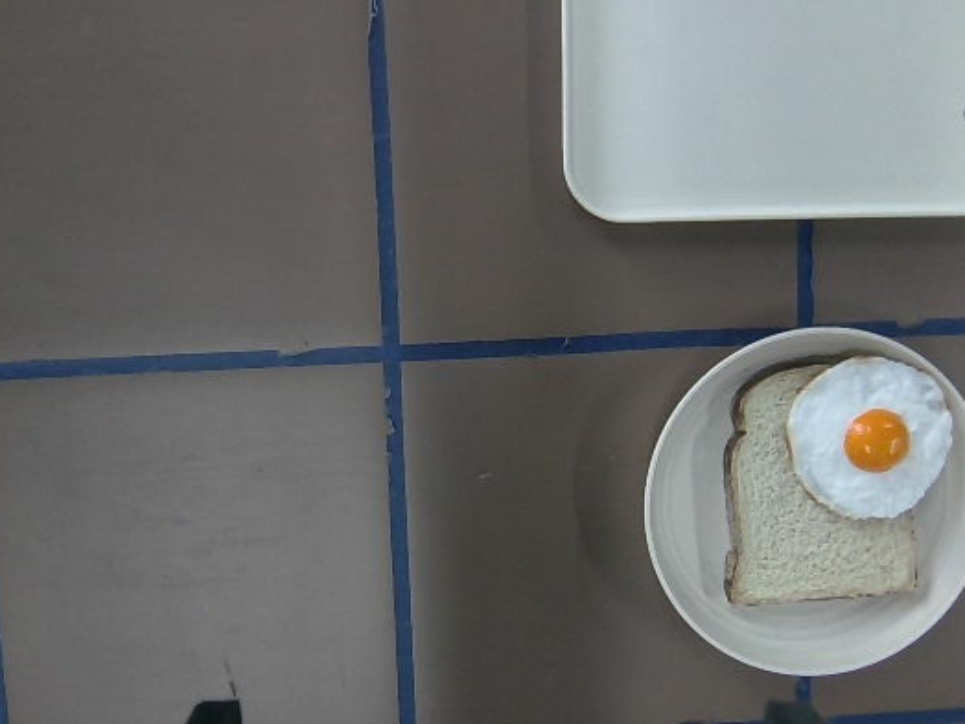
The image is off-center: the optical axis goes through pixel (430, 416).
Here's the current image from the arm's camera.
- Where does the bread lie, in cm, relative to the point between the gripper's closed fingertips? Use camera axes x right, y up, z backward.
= (19.7, -2.0, -32.8)
